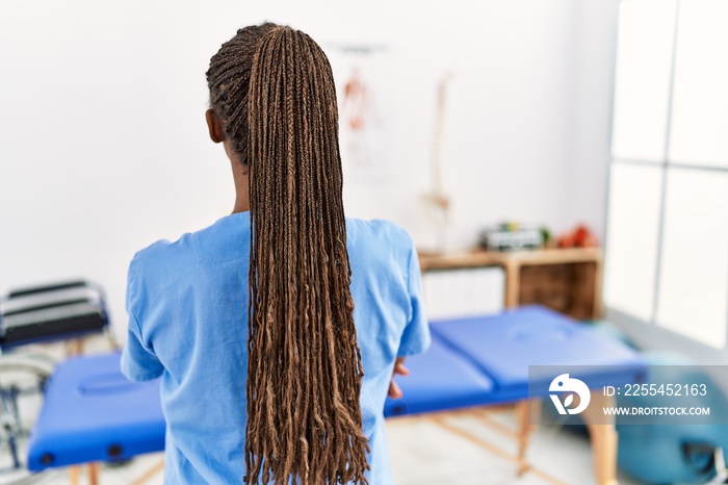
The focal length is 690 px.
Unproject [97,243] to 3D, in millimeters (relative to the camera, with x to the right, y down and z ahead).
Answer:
(-1033, 2, 2660)

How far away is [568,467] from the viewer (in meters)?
2.52

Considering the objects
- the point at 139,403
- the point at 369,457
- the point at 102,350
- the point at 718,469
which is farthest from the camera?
the point at 102,350

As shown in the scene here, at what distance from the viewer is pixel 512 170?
3.23 m

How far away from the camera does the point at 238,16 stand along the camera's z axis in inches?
88.7

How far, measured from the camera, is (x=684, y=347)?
2604 millimetres

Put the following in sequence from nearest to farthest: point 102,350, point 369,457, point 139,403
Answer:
1. point 369,457
2. point 139,403
3. point 102,350

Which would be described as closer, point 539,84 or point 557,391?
point 557,391

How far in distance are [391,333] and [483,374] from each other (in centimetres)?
88

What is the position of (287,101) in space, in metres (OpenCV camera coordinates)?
(-0.10, -0.18, 0.87)

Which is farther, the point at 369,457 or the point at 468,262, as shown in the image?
the point at 468,262

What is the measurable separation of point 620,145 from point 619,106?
192 mm

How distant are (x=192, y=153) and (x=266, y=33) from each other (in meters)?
1.81

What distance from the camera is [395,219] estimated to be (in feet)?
10.1

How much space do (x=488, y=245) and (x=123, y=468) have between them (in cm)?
175

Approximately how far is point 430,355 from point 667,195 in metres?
1.32

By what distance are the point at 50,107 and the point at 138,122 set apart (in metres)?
0.31

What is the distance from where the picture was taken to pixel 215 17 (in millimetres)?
2332

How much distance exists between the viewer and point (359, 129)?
2.92 m

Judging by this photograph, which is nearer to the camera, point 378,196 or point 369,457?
point 369,457

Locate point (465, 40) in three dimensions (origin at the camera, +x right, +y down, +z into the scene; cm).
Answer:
(45, -89, 303)

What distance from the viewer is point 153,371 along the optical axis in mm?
1082

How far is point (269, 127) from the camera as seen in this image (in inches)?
34.4
